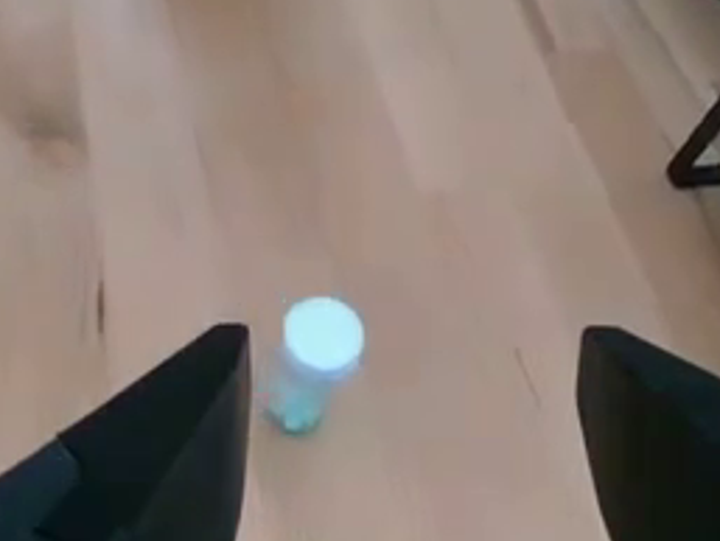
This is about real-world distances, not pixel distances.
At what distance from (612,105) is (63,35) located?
278 mm

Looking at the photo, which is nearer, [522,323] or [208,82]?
[522,323]

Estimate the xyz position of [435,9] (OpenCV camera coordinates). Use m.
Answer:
(0.040, -0.141, 0.485)

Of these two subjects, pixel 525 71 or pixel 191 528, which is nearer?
pixel 191 528

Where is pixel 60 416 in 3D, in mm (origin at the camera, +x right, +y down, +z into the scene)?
(-108, 52, 328)

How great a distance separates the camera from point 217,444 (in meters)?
0.090

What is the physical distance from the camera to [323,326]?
30.0 centimetres

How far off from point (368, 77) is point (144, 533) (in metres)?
0.397

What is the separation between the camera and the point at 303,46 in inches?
17.73

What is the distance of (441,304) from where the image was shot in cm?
38.8

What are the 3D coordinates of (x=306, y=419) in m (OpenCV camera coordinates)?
(-0.020, 0.053, 0.332)

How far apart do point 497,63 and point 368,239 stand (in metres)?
0.139

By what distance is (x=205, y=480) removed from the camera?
3.43 inches

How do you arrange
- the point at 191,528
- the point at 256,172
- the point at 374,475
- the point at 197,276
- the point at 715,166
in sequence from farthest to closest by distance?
the point at 715,166
the point at 256,172
the point at 197,276
the point at 374,475
the point at 191,528

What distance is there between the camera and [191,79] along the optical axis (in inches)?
16.66

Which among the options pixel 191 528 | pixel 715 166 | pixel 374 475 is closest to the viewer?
pixel 191 528

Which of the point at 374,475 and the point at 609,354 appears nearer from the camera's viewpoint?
the point at 609,354

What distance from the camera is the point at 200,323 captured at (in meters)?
0.359

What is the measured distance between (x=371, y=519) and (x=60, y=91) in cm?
23.2

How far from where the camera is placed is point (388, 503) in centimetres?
33.8

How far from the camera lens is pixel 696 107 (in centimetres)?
48.7

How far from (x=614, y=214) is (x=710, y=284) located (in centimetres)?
5.3

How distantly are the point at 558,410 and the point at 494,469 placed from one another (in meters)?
0.040
